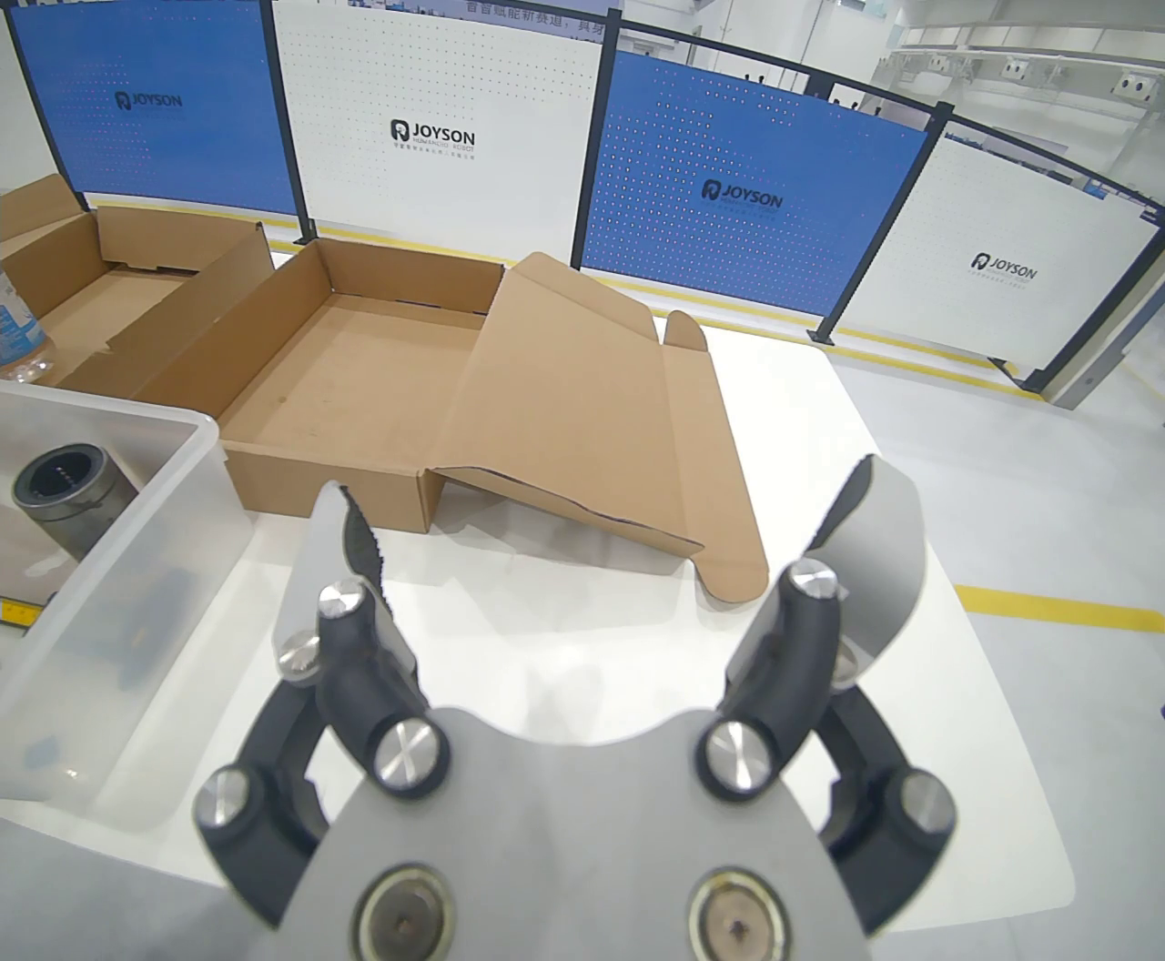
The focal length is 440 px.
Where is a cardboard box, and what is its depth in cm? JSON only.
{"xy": [366, 369], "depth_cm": 42.7}
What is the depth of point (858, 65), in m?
2.14
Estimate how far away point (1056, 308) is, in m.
2.14
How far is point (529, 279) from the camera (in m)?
0.48
